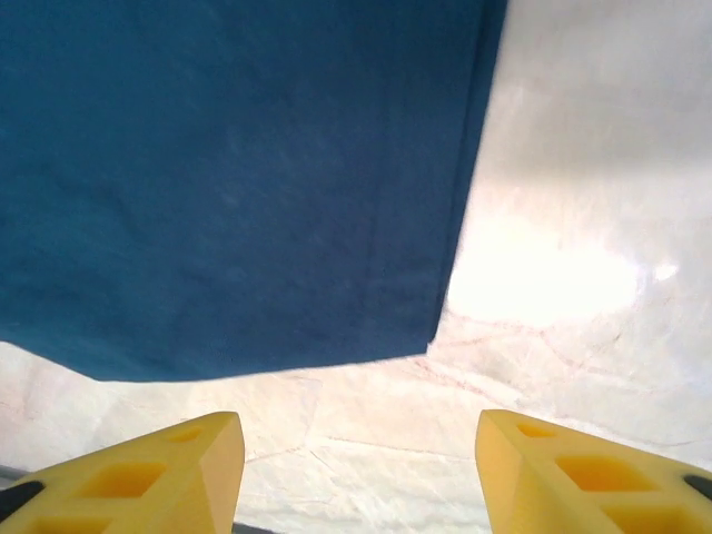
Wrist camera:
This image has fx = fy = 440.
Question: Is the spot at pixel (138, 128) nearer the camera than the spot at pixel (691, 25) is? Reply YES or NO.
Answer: NO

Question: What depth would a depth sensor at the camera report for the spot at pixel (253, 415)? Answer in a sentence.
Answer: The distance between the camera and the spot at pixel (253, 415) comes out to 235 mm.

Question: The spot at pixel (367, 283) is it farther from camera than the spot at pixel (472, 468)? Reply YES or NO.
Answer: NO

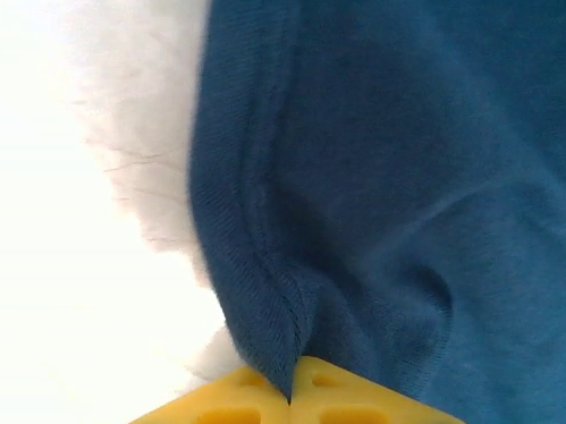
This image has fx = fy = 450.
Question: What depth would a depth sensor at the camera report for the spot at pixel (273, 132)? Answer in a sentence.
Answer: The distance between the camera and the spot at pixel (273, 132) comes out to 83 mm.

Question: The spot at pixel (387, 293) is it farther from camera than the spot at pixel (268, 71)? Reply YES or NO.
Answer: YES

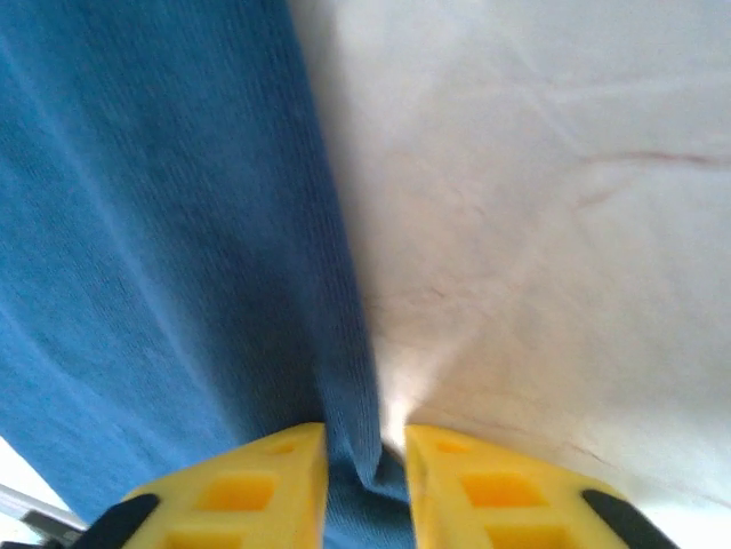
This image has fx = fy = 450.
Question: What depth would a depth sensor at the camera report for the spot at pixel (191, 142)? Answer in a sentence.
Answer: The distance between the camera and the spot at pixel (191, 142) comes out to 71 mm.

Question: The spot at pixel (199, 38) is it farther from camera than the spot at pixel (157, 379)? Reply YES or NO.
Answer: NO

